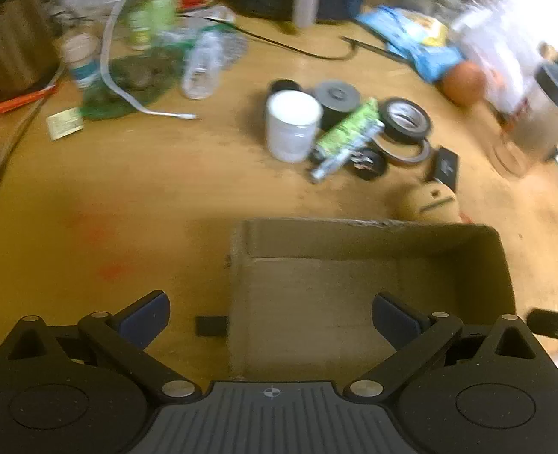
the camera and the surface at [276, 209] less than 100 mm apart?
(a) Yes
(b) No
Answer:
(b) No
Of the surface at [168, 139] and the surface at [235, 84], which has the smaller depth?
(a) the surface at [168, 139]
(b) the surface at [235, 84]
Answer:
(a) the surface at [168, 139]
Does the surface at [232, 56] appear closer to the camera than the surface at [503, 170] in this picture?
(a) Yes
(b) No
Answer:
(b) No
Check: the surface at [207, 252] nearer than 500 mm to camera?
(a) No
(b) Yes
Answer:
(b) Yes
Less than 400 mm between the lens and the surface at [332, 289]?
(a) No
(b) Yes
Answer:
(b) Yes
